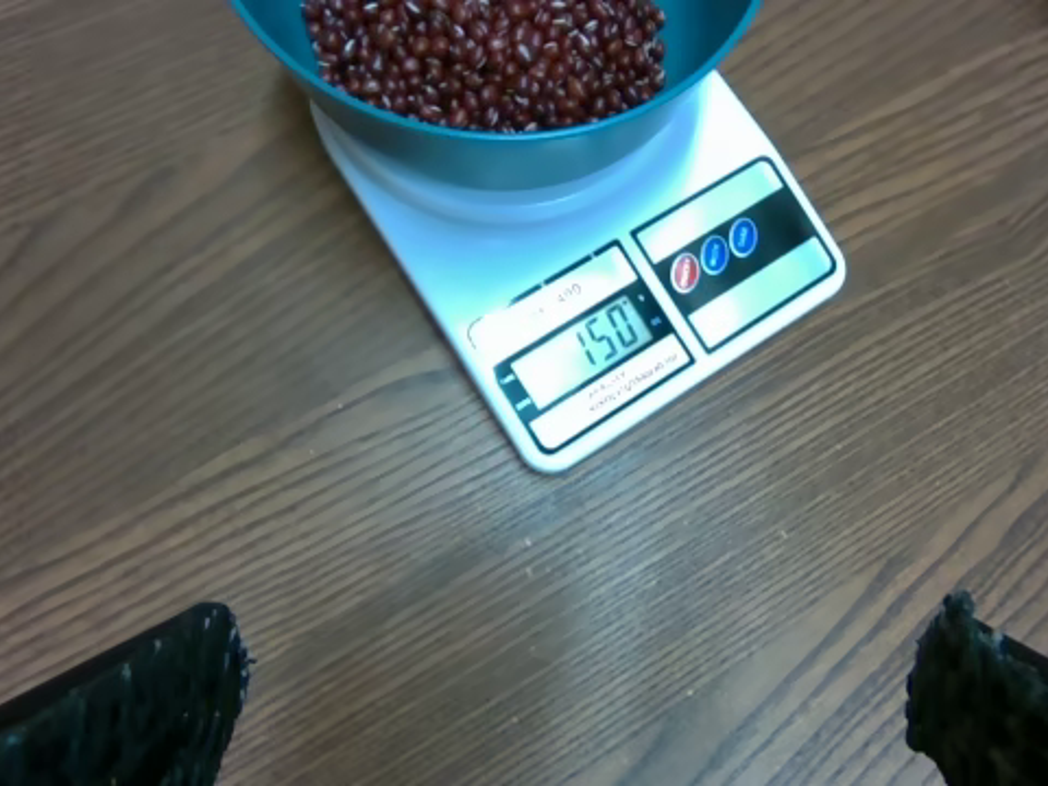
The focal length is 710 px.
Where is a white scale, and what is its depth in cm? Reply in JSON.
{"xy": [605, 282], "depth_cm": 26.8}
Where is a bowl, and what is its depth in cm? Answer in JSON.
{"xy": [474, 160], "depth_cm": 20.5}
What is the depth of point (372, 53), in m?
0.236
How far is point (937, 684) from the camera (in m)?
0.096
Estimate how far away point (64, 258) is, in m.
0.269
